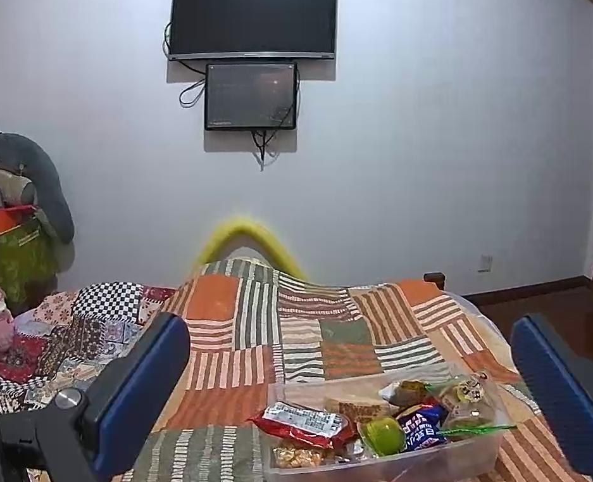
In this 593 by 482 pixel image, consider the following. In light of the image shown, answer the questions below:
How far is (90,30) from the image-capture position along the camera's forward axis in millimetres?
1444

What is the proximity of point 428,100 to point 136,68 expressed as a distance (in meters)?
1.366

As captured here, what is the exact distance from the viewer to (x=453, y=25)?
61.52 inches

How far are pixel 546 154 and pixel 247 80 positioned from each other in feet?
5.315

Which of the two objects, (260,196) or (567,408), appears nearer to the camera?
(567,408)

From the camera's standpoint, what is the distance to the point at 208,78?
1499mm

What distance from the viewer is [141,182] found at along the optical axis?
5.467 ft

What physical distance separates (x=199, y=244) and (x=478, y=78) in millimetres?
1566

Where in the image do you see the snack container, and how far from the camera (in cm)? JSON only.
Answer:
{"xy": [383, 467], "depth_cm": 33.3}

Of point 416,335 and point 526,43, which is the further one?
point 526,43

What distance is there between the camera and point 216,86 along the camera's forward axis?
1.511 metres

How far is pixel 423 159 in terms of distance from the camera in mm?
1747

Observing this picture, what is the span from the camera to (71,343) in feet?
3.140

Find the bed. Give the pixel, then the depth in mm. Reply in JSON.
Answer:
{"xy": [238, 353], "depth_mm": 768}

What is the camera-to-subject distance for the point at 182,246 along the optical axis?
69.50 inches

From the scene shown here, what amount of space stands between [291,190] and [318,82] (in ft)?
1.642

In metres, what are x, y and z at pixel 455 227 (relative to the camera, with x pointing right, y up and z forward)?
(0.802, 0.060, 1.863)

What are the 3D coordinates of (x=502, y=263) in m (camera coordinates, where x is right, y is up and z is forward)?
(1.142, -0.146, 1.960)

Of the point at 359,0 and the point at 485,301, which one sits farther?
the point at 485,301
